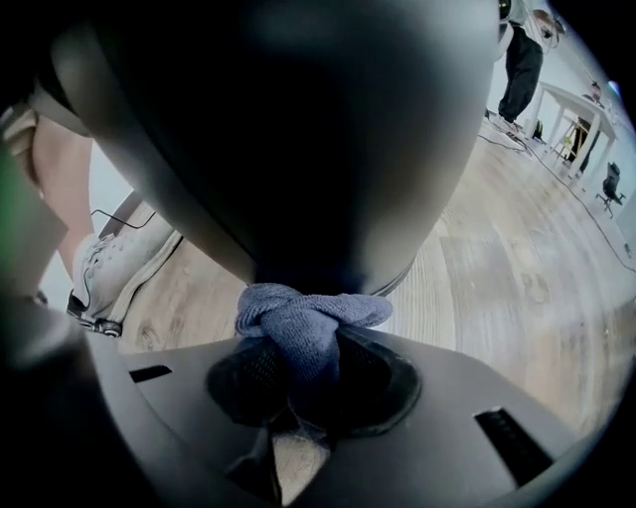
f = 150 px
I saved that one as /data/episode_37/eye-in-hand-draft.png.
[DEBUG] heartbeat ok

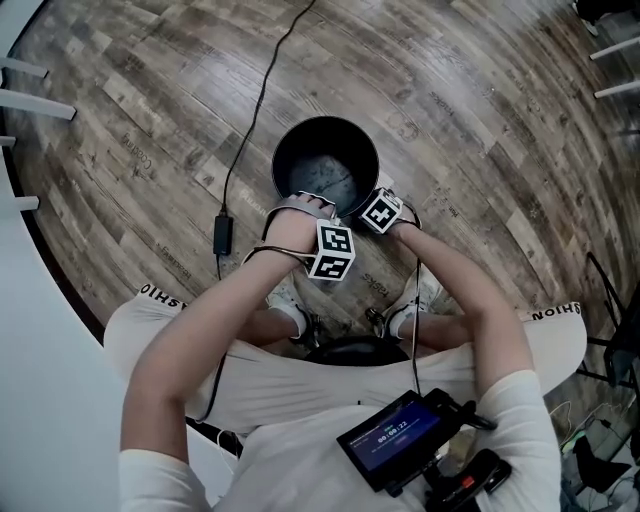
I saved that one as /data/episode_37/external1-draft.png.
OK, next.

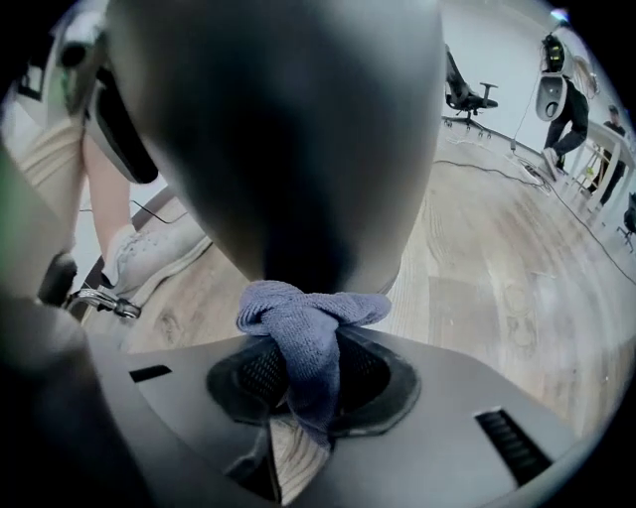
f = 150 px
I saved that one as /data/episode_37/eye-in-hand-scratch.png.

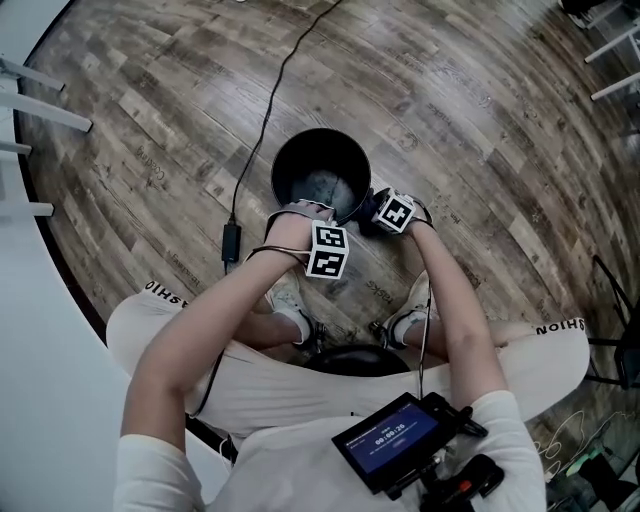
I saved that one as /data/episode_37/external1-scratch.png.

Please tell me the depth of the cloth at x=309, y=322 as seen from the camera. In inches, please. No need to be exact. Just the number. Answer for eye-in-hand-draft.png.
3
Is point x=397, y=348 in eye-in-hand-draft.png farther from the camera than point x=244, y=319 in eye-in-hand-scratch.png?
no
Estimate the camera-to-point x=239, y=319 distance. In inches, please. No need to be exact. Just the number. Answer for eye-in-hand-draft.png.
3
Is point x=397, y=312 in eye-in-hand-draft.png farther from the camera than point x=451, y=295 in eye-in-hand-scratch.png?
no
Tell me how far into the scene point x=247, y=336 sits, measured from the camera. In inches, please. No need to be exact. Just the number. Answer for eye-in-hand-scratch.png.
3
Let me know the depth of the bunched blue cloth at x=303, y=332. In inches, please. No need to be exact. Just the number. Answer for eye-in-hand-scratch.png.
3
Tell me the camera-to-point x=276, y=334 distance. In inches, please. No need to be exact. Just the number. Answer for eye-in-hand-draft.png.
3
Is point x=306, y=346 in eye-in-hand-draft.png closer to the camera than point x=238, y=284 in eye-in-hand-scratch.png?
yes
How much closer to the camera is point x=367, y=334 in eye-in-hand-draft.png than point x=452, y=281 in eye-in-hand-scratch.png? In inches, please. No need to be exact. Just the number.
3
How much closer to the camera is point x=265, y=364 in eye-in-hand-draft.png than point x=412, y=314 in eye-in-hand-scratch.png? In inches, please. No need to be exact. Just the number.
3
